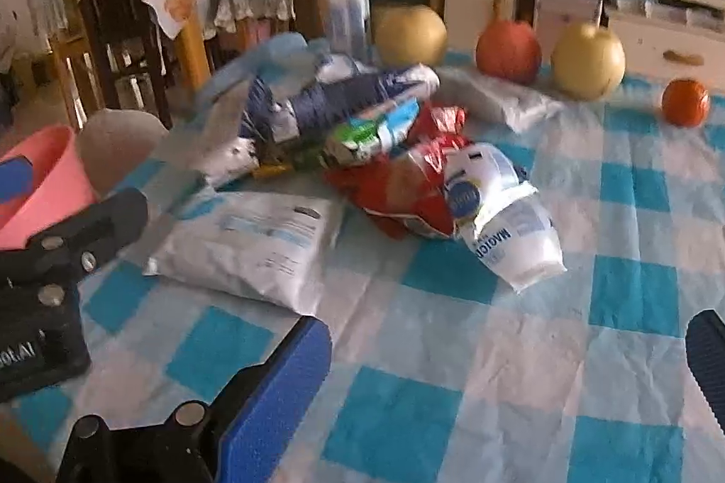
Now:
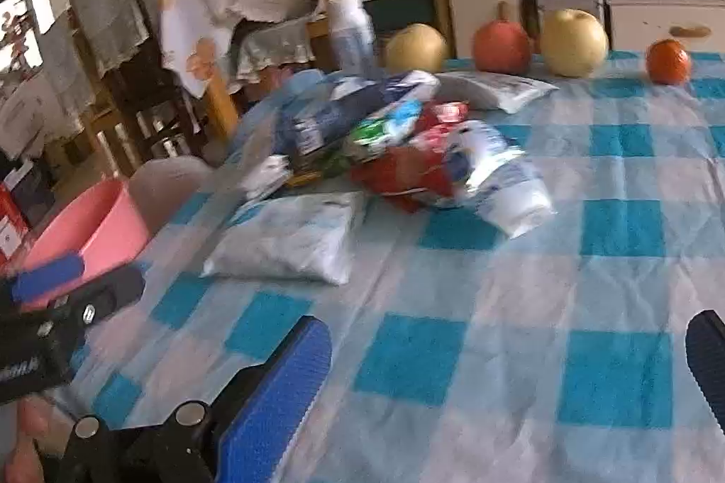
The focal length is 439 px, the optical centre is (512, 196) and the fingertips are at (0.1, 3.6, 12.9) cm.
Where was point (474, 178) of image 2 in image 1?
[481, 216]
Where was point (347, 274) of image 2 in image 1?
[315, 306]
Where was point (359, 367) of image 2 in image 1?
[329, 431]
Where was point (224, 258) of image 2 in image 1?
[171, 260]
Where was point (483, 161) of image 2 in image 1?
[492, 196]
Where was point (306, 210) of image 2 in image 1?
[273, 215]
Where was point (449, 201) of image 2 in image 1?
[445, 236]
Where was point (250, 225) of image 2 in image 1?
[205, 223]
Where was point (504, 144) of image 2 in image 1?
[517, 178]
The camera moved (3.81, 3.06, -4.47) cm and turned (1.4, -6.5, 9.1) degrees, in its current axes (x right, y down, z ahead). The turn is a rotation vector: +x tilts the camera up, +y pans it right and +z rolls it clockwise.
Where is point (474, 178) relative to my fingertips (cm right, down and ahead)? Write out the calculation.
In image 1: (481, 216)
Lens distortion: small
Without the rotation = (481, 216) rotated by (-1.4, 6.5, -9.1) degrees = (535, 227)
Shift in x = 535 - 474 = 61 px
Pixels from centre = 535 - 512 = 23 px
Depth = (focal length * move right - pixels from centre * move ahead) / shift = (439 * 3.81 - 23 * (-4.47)) / 61 = (1672.59 - (-102.81)) / 61 = 1775.4 / 61 = 29.1 cm
Right of the camera = (x - centre x) * depth / focal length = (474 - 512) * 29.1 / 439 = -2.5 cm
Down from the camera = (y - centre y) * depth / focal length = (178 - 196) * 29.1 / 439 = -1.2 cm
Offset = (right, down, depth) - fingertips = (-2.5, -1.2, 29.1) - (0.1, 3.6, 12.9) = (-2.6, -4.8, 16.2) cm
If I closed now, would that point be between the fingertips? no
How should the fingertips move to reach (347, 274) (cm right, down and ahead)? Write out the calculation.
In image 1: (315, 306)
Lens distortion: too large to triangulate
Depth ~ 28.1 cm
Right of the camera ~ -11.3 cm
Down from the camera ~ 5.3 cm
Offset = (right, down, depth) - fingertips = (-11.3, 5.3, 28.1) - (0.1, 3.6, 12.9) = (-11.4, 1.7, 15.2) cm
If I closed now, would that point be between the fingertips? no
